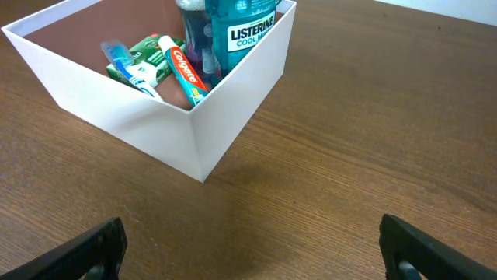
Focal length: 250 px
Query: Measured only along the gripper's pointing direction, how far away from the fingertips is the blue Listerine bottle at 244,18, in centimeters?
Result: about 16.0 cm
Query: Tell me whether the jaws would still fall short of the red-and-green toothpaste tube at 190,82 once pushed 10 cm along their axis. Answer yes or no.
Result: yes
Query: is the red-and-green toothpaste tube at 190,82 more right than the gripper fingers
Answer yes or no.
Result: no
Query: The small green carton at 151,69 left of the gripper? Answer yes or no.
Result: yes
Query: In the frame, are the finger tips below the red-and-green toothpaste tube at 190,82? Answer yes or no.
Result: yes
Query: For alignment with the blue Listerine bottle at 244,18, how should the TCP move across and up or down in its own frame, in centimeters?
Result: left: 0.3 cm and up: 7.6 cm
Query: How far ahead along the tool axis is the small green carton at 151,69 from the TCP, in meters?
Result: about 0.223 m
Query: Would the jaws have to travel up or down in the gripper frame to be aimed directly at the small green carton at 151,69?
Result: up
